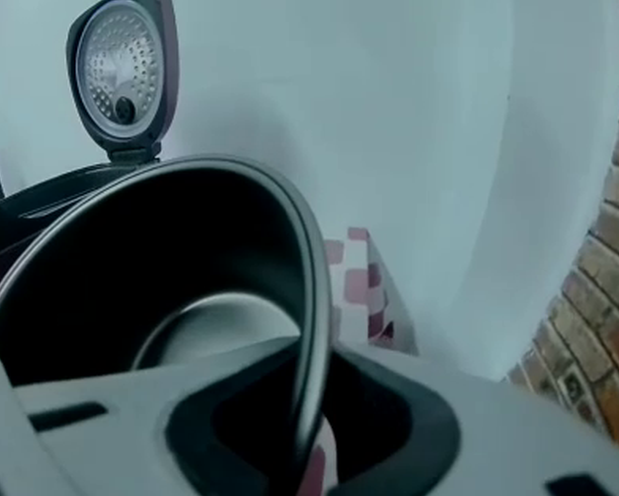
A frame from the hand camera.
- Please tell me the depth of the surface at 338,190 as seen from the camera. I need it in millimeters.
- 484 millimeters
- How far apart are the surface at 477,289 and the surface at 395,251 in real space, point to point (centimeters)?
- 20.0 centimeters
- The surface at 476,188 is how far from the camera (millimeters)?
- 316 millimeters
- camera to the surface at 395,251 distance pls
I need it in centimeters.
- 52.4 centimeters
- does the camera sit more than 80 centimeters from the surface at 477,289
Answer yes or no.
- no
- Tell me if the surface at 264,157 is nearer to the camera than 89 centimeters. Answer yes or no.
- yes
